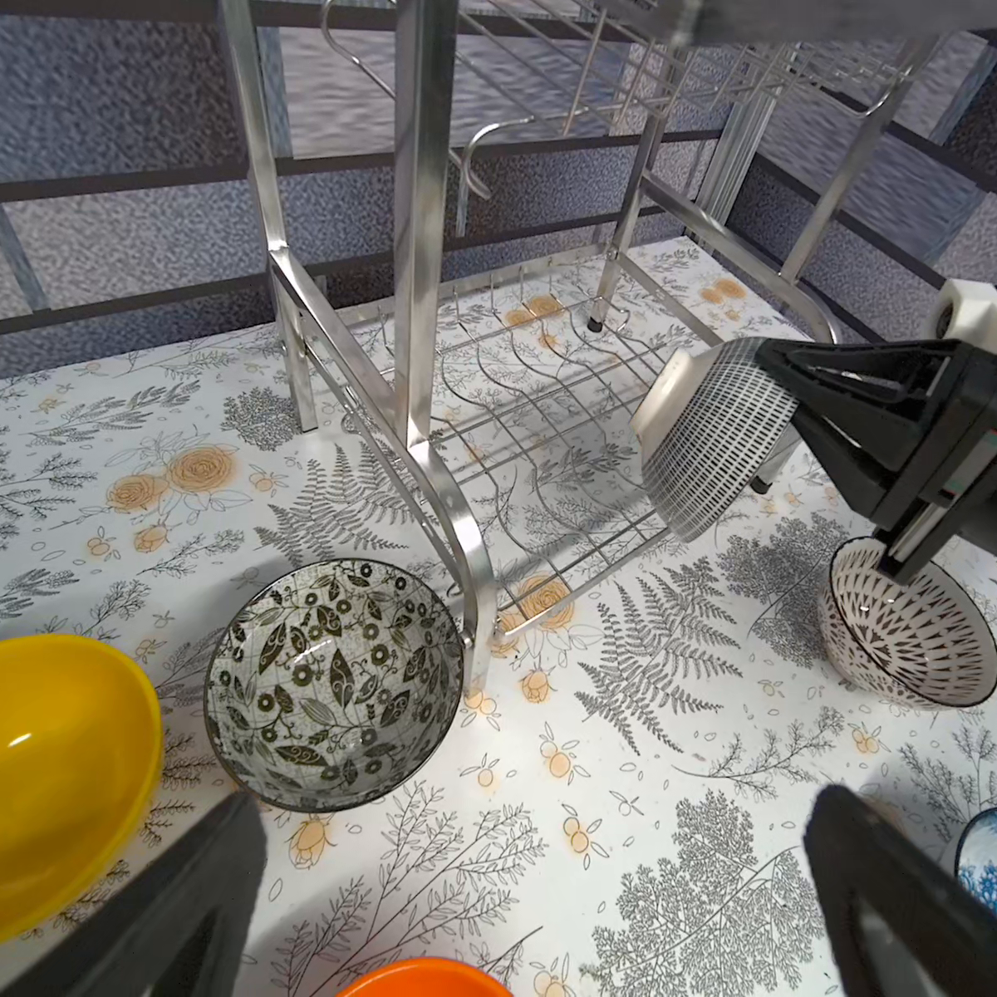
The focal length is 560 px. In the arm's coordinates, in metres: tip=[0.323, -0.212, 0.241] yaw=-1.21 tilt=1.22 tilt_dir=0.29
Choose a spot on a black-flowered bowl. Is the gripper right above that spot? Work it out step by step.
Black-flowered bowl: pixel (336, 666)
Where the gripper would land: (439, 958)
Offset right in the picture ≈ -0.072 m
Offset up in the picture ≈ 0.120 m
Picture right, in the arm's axes = (cos(yaw), sin(yaw)) = (cos(-1.21), sin(-1.21)) = (0.353, -0.936)
Picture up, in the arm's axes = (-sin(yaw), cos(yaw)) = (0.936, 0.353)
Move = offset right × picture right + offset up × picture up = -0.072 × (0.353, -0.936) + 0.120 × (0.936, 0.353) = (0.087, 0.110) m
New position = tip + move = (0.323, -0.212) + (0.087, 0.110) = (0.410, -0.102) m
Distance to move = √(0.087² + 0.110²) = 0.140 m
Lined up (within 0.02 m)? 0.140 ≥ 0.02, so no
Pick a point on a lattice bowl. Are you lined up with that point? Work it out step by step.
Lattice bowl: pixel (912, 645)
Where the gripper would land: (439, 958)
Offset right in the picture ≈ 0.323 m
Offset up in the picture ≈ 0.172 m
Picture right, in the arm's axes = (cos(yaw), sin(yaw)) = (cos(-1.21), sin(-1.21)) = (0.353, -0.936)
Picture up, in the arm's axes = (-sin(yaw), cos(yaw)) = (0.936, 0.353)
Move = offset right × picture right + offset up × picture up = 0.323 × (0.353, -0.936) + 0.172 × (0.936, 0.353) = (0.275, -0.242) m
New position = tip + move = (0.323, -0.212) + (0.275, -0.242) = (0.598, -0.454) m
Distance to move = √(0.275² + (-0.242)²) = 0.366 m
Lined up (within 0.02 m)? 0.366 ≥ 0.02, so no
